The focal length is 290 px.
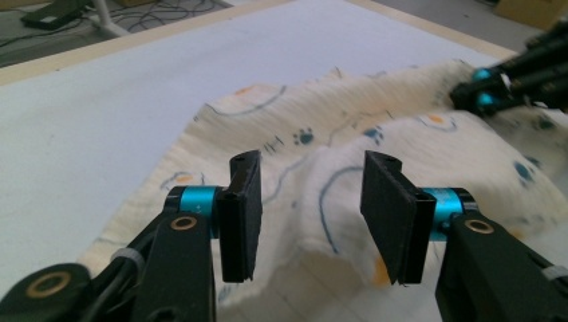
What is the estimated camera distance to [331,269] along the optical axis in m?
0.158

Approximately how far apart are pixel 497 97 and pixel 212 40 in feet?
0.934

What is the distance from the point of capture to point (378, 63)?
0.324 meters

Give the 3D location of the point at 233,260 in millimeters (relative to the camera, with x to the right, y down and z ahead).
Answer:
(-13, 26, 76)

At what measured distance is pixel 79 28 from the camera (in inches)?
66.13

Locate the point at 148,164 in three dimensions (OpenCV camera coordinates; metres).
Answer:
(-0.094, 0.002, 0.199)

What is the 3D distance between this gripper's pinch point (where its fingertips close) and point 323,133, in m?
0.087

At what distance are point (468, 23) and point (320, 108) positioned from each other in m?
2.689

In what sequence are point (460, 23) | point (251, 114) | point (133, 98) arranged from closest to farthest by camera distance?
point (251, 114)
point (133, 98)
point (460, 23)

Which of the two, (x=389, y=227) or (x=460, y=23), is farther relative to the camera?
(x=460, y=23)

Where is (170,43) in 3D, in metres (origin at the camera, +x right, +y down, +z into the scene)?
(-0.125, -0.129, 0.318)

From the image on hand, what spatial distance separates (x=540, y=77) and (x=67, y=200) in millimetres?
333

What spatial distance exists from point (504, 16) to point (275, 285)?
3108 mm

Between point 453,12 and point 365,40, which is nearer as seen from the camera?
point 365,40

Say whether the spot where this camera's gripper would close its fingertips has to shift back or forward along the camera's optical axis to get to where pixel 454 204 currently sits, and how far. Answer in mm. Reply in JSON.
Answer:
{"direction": "back", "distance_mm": 38}

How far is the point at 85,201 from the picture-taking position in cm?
17.5

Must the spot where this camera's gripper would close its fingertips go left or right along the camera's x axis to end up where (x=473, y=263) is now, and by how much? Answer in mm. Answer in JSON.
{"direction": "right", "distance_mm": 28}

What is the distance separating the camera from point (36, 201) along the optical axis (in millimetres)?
173

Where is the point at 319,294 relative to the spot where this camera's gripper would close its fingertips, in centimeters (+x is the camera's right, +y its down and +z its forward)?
(0.8, 6.1, 3.5)

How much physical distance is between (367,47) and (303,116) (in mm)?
210

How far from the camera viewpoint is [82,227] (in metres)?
0.164

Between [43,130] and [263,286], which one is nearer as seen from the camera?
[263,286]

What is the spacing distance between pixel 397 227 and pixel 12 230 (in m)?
0.199

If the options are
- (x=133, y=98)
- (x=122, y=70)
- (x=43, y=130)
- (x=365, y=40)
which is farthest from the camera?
(x=365, y=40)

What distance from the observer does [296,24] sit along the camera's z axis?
0.379 m

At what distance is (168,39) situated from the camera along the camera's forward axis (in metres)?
0.323

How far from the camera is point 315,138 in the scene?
193 millimetres
